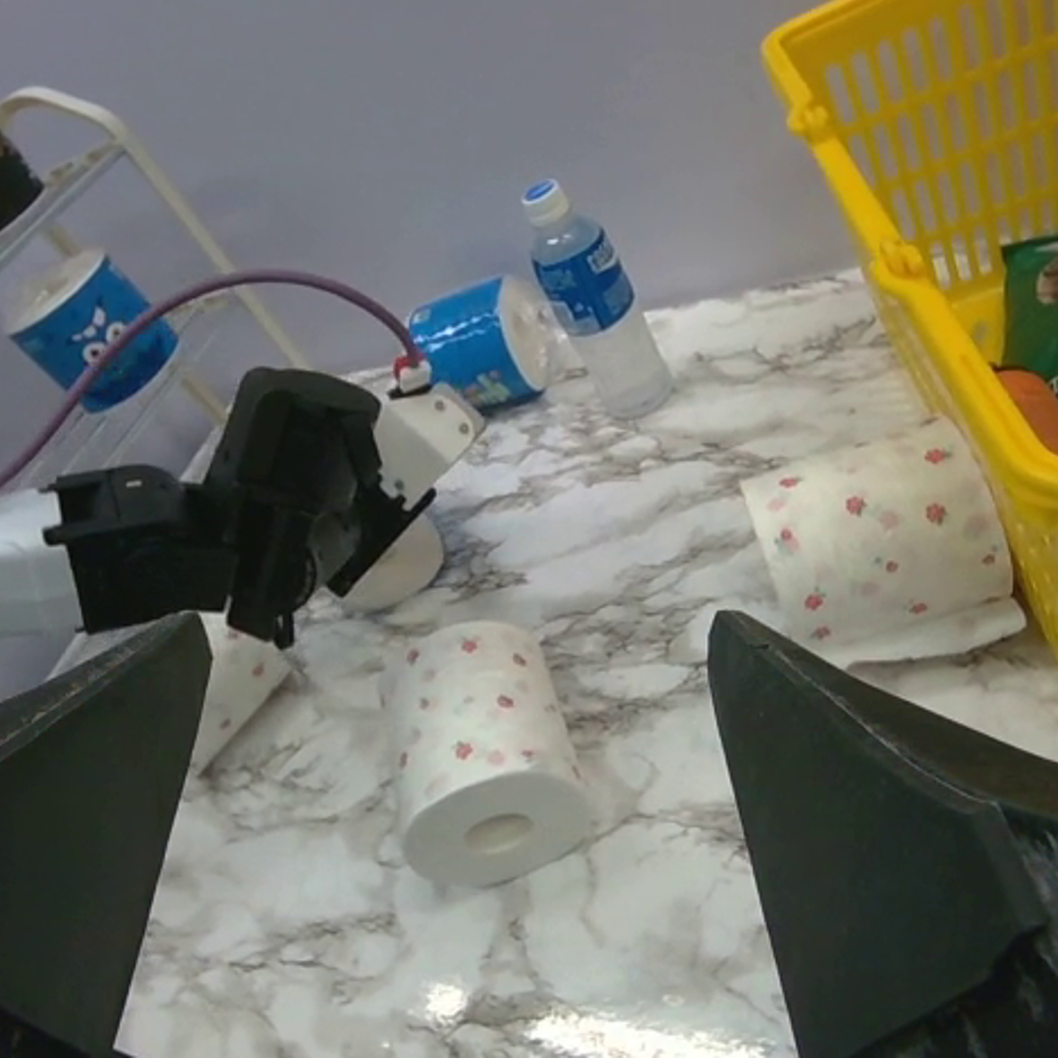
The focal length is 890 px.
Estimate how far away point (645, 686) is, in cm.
57.8
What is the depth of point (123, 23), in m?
0.803
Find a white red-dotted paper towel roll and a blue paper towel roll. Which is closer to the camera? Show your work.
White red-dotted paper towel roll: at (489, 781), depth: about 46.1 cm
Blue paper towel roll: at (489, 335), depth: about 78.9 cm
Comparison: 46.1 < 78.9
Closer to the camera: white red-dotted paper towel roll
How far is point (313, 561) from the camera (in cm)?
47.2
